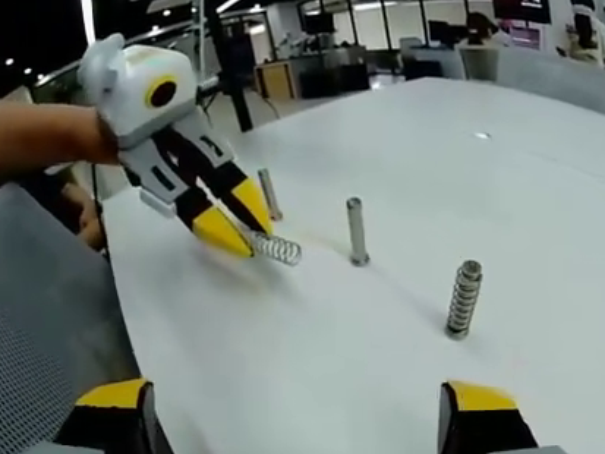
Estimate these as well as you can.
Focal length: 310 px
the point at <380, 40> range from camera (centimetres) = 452
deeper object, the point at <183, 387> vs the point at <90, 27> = point at <90, 27>
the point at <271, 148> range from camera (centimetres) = 57
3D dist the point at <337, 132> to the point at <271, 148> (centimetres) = 13
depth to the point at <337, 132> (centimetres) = 58
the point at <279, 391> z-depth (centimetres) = 17
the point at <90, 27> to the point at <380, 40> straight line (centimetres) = 497
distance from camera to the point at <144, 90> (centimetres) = 17
